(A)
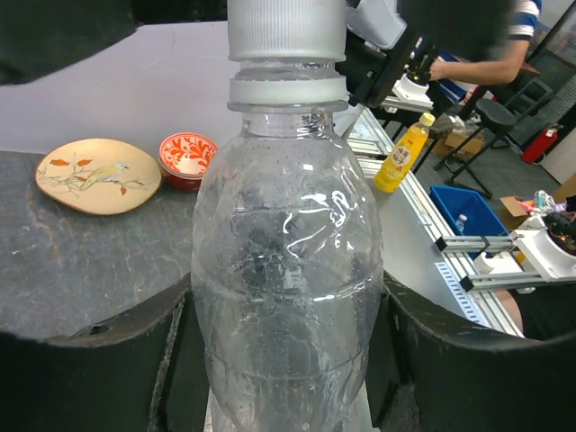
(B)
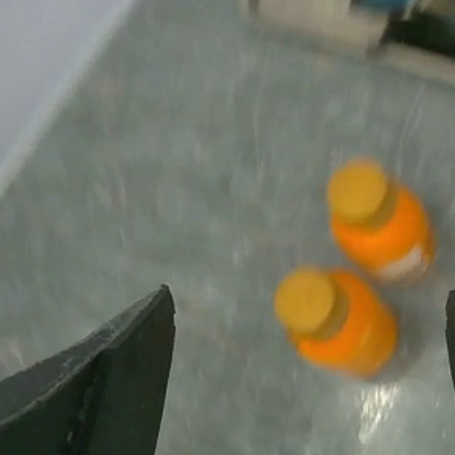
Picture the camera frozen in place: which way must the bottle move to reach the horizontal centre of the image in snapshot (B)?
Left
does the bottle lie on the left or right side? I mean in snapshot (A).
Right
